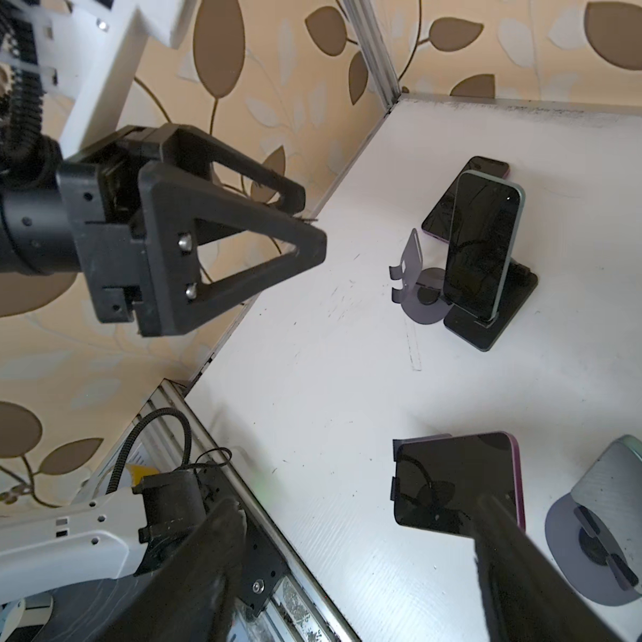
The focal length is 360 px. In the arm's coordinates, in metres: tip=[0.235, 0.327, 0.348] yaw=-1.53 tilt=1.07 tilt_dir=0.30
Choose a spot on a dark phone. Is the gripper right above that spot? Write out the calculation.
Dark phone: at (446, 469)
Spot straight below the gripper: (504, 544)
Offset right in the image ≈ -0.022 m
Offset up in the image ≈ 0.048 m
Image right, in the arm's axes = (cos(yaw), sin(yaw)) = (cos(-1.53), sin(-1.53)) = (0.041, -0.999)
Image up, in the arm's axes = (-sin(yaw), cos(yaw)) = (0.999, 0.041)
Move = offset right × image right + offset up × image up = -0.022 × (0.041, -0.999) + 0.048 × (0.999, 0.041) = (0.047, 0.024) m
Target = tip + move = (0.235, 0.327) + (0.047, 0.024) = (0.282, 0.351) m
Length of the move = √(0.047² + 0.024²) = 0.053 m
Lined up (within 0.02 m)? 0.053 ≥ 0.02, so no
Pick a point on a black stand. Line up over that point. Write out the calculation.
Black stand: at (521, 275)
Spot straight below the gripper: (504, 544)
Offset right in the image ≈ 0.077 m
Offset up in the image ≈ 0.273 m
Image right, in the arm's axes = (cos(yaw), sin(yaw)) = (cos(-1.53), sin(-1.53)) = (0.041, -0.999)
Image up, in the arm's axes = (-sin(yaw), cos(yaw)) = (0.999, 0.041)
Move = offset right × image right + offset up × image up = 0.077 × (0.041, -0.999) + 0.273 × (0.999, 0.041) = (0.276, -0.066) m
Target = tip + move = (0.235, 0.327) + (0.276, -0.066) = (0.511, 0.261) m
Length of the move = √(0.276² + (-0.066)²) = 0.284 m
Lined up before moving (within 0.02 m)? 0.284 ≥ 0.02, so no
